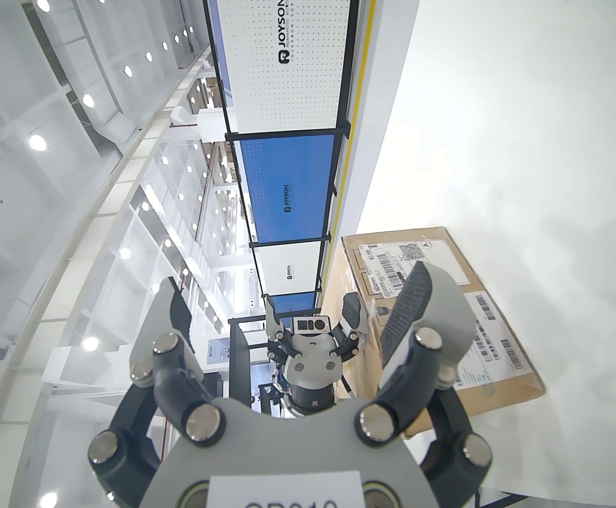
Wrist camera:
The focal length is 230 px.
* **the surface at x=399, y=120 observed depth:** 416 millimeters.
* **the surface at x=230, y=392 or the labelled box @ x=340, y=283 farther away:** The surface at x=230, y=392.
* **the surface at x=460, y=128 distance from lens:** 285 millimeters.
